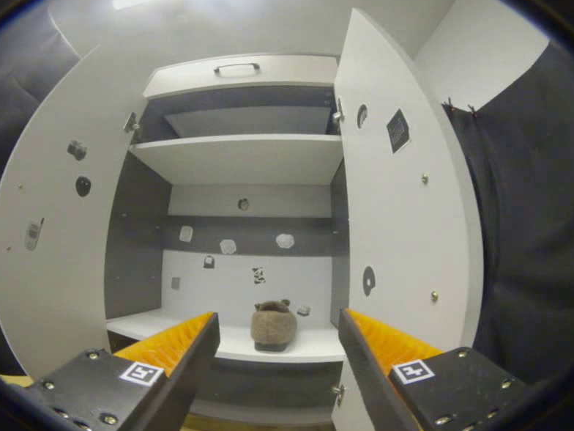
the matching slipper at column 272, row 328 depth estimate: 0.37 m
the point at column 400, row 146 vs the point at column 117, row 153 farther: The point at column 117, row 153
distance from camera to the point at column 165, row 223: 0.64 m
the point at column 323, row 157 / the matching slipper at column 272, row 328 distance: 0.42 m
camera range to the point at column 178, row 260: 0.62 m
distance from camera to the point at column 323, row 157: 0.52 m
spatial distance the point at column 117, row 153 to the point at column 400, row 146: 0.51 m
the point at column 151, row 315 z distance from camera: 0.49 m
